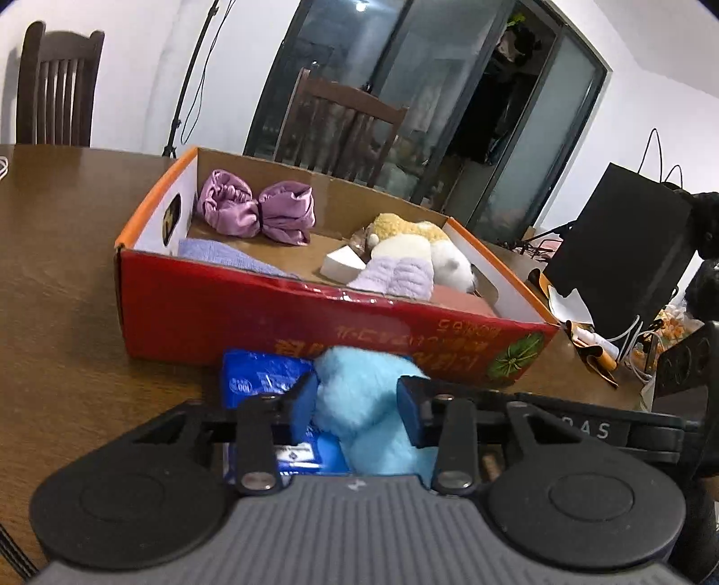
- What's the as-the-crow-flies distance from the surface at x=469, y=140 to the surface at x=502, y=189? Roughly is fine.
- roughly 18in
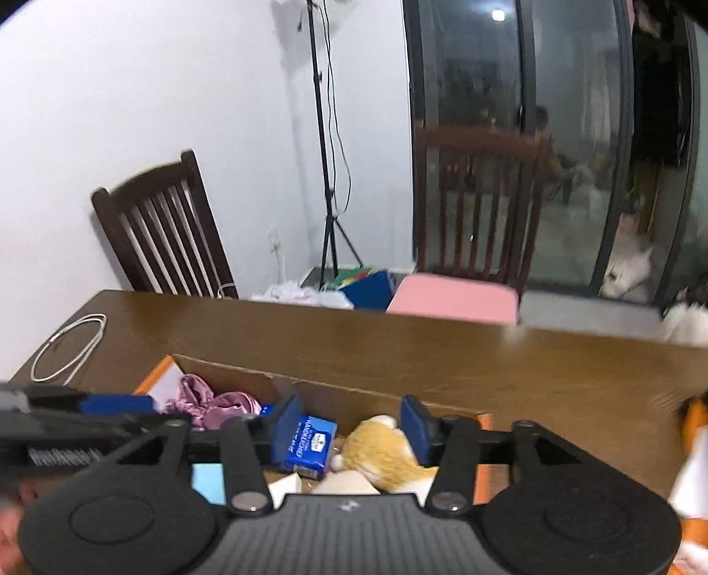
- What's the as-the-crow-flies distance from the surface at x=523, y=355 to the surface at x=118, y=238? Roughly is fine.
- roughly 32in
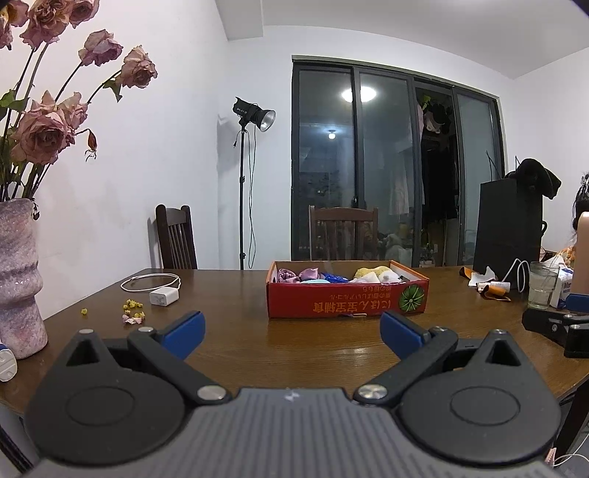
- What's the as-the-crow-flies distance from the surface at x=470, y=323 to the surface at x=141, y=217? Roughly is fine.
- roughly 41in
